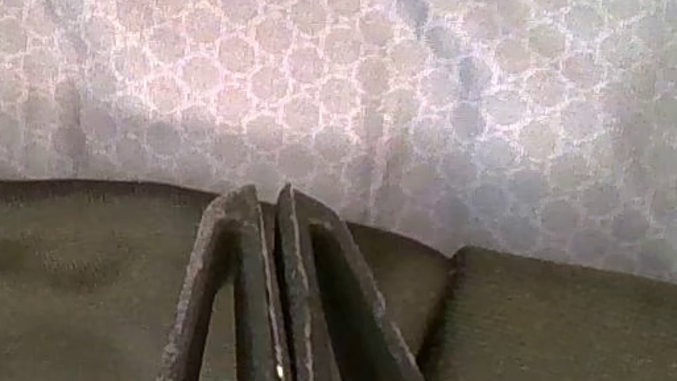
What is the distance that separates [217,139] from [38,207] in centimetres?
3.8

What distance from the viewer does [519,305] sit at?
153mm

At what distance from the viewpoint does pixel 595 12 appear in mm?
172

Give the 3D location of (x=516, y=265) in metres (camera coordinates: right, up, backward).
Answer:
(0.030, -0.013, -0.155)

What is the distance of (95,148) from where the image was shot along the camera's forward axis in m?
0.167

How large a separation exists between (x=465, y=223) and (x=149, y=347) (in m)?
0.067

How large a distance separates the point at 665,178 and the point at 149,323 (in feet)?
0.340

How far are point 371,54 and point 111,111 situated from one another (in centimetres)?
5.2

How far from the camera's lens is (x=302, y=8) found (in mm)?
167

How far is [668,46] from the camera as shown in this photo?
0.174m

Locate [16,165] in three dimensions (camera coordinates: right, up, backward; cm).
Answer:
(-6.5, 0.5, -16.5)

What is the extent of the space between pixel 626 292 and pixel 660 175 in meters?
0.033

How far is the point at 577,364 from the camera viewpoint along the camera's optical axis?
5.99 inches

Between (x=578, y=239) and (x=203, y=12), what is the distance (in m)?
0.086

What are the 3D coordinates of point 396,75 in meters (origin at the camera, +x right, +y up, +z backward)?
(0.010, 0.022, -0.170)

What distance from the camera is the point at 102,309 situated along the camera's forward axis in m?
0.160

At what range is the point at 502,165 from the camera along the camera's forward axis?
0.174 m

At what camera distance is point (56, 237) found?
0.510ft
